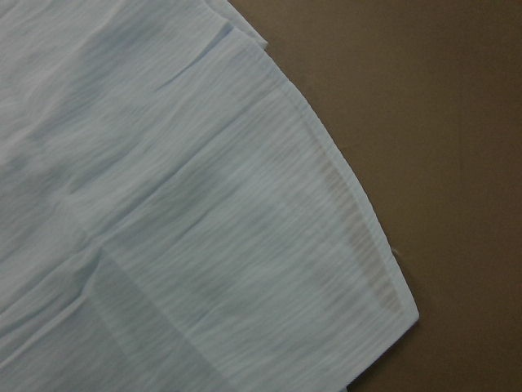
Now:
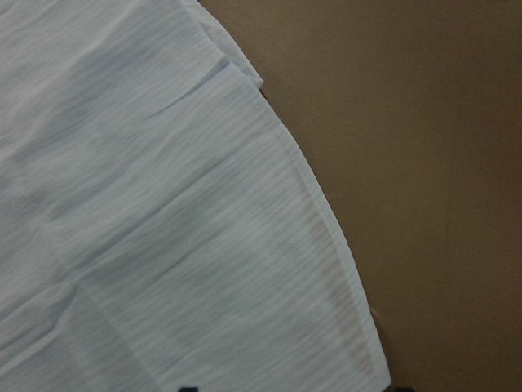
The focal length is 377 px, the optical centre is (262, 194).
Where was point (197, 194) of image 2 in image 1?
[212, 155]
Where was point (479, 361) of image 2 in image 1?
[505, 288]
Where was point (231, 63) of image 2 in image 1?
[235, 28]
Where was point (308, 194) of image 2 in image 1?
[320, 146]
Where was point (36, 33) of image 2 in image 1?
[45, 19]
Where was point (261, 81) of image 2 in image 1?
[265, 42]
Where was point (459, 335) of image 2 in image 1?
[482, 265]
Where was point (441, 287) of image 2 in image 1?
[460, 221]
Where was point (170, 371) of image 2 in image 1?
[197, 324]
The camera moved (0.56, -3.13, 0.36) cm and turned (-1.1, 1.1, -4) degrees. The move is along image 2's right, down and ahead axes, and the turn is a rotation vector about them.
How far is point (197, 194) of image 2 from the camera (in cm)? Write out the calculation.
Match in image 1: (212, 155)
Lens distortion: small
Without the rotation = (212, 155) rotated by (1.1, -1.1, 4) degrees = (208, 144)
Disparity in y = 144 − 194 = -50 px
Pixels from centre = 144 − 194 = -50 px
Depth = (focal length × move down − pixels from centre × move ahead) / disparity = (377 × (-3.13) − (-50) × 0.36) / (-50) = (-1180.01 − (-18)) / (-50) = -1162.01 / (-50) = 23.2 cm
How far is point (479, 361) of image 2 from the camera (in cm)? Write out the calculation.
Match in image 1: (505, 288)
Lens distortion: small
Without the rotation = (505, 288) rotated by (1.1, -1.1, 4) degrees = (487, 295)
Disparity in y = 295 − 361 = -66 px
Pixels from centre = 295 − 194 = 101 px
Depth = (focal length × move down − pixels from centre × move ahead) / disparity = (377 × (-3.13) − 101 × 0.36) / (-66) = (-1180.01 − 36.36) / (-66) = -1216.37 / (-66) = 18.4 cm
